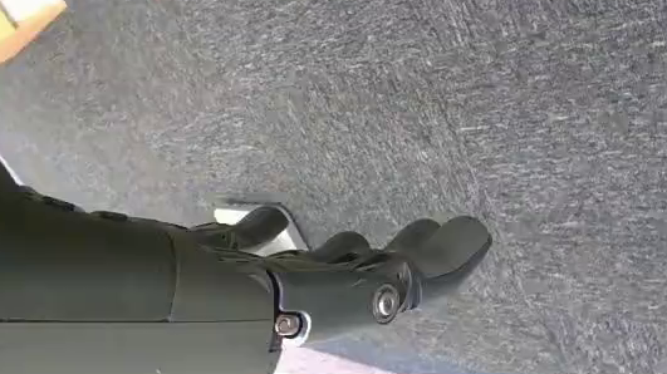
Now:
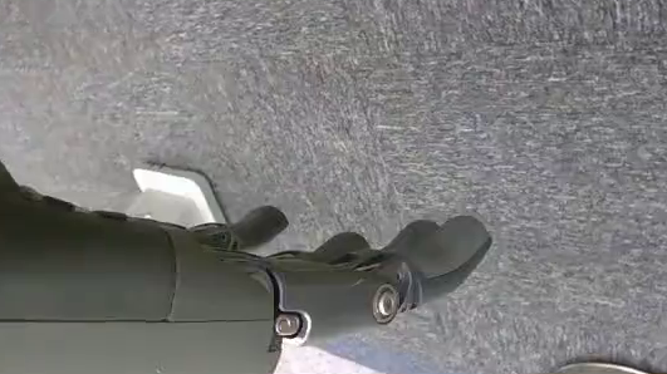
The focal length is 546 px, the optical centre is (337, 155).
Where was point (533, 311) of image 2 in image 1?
[665, 316]
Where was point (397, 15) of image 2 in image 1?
[468, 4]
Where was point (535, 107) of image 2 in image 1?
[639, 79]
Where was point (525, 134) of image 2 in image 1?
[631, 112]
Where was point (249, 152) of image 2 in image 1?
[327, 177]
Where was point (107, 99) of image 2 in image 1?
[182, 143]
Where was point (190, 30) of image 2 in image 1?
[255, 60]
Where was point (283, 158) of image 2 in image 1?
[362, 178]
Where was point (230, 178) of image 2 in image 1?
[310, 207]
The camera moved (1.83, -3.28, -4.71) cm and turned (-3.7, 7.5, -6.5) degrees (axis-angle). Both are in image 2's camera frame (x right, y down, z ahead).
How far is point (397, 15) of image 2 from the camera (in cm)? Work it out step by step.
In image 1: (468, 4)
Lens distortion: small
Corrected for the turn = (468, 4) rotated by (3.7, -7.5, 6.5) degrees = (414, -19)
Shift in y = -19 - 15 = -34 px
Pixels from centre = -19 - 155 = -174 px
Depth = (focal length * move down - pixels from centre * move ahead) / shift = (546 * (-3.28) - (-174) * (-4.71)) / (-34) = (-1790.88 - 819.54) / (-34) = -2610.42 / (-34) = 76.8 cm
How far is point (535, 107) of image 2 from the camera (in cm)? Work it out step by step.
In image 1: (639, 79)
Lens distortion: small
Corrected for the turn = (639, 79) rotated by (3.7, -7.5, 6.5) degrees = (562, 78)
Shift in y = 78 - 107 = -29 px
Pixels from centre = 78 - 155 = -77 px
Depth = (focal length * move down - pixels from centre * move ahead) / shift = (546 * (-3.28) - (-77) * (-4.71)) / (-29) = (-1790.88 - 362.67) / (-29) = -2153.55 / (-29) = 74.3 cm
